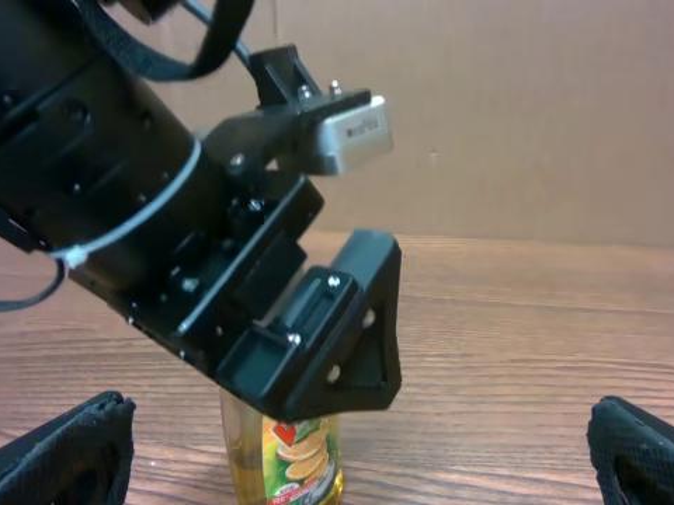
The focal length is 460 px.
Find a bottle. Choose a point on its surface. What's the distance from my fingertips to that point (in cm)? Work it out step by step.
Where the fingertips would meet: at (371, 417), depth: about 9.5 cm
Bottle: at (281, 455), depth: about 22.0 cm
Ahead = object depth - fingertip depth = 22.0 - 9.5 = 12.5 cm
Right of the fingertips: about -4.4 cm
Down from the fingertips: about 6.4 cm
Total distance = sqrt(ahead^2 + right^2 + down^2) = sqrt(12.5^2 + (-4.4)^2 + 6.4^2) = 14.7 cm
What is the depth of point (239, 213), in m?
0.152
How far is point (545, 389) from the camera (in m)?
0.362
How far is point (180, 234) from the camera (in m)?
0.142
